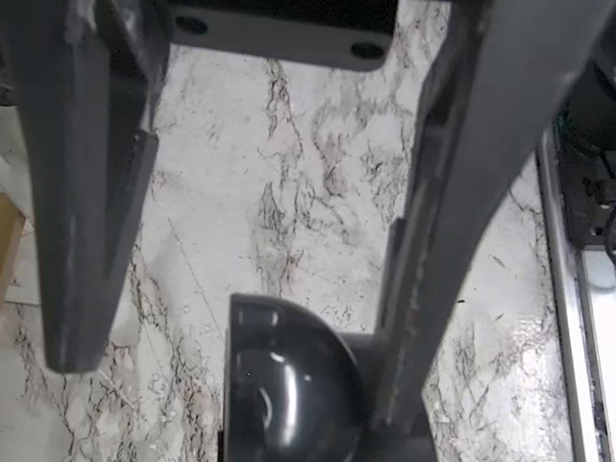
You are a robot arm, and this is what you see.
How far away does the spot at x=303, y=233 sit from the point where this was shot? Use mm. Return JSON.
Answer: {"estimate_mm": 509}
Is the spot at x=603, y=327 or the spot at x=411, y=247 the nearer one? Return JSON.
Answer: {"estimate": "spot at x=411, y=247"}
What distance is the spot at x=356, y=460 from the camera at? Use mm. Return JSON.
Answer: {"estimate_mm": 108}
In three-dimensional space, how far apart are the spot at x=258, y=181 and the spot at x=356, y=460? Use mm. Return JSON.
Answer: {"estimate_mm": 427}
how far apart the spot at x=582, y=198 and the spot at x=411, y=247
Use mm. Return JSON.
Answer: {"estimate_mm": 453}
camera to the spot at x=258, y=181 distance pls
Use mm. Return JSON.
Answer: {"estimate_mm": 525}
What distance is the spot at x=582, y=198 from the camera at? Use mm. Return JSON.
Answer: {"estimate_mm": 520}
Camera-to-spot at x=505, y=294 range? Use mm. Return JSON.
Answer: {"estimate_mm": 500}
